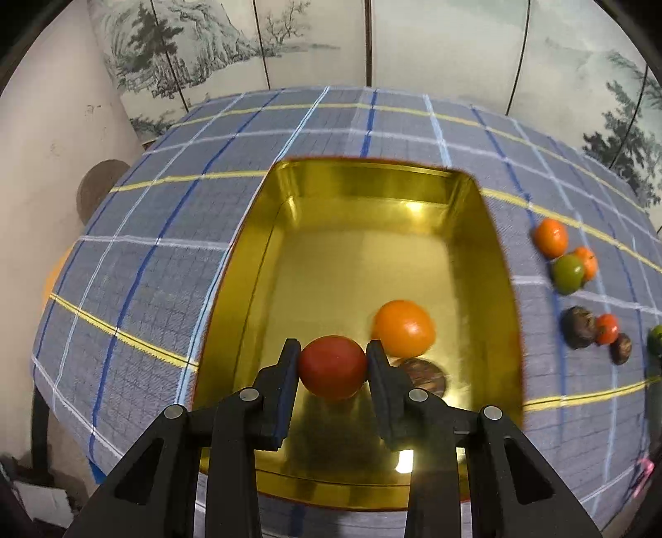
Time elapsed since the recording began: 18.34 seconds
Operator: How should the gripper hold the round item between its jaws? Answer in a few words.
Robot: Gently, without squeezing hard
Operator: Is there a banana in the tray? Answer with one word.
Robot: No
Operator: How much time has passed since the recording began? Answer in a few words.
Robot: 18.34 seconds
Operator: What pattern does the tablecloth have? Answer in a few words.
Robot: Plaid with crossing stripes
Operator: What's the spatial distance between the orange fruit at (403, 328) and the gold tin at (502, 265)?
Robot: 0.080 m
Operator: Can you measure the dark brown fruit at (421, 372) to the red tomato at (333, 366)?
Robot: 0.063 m
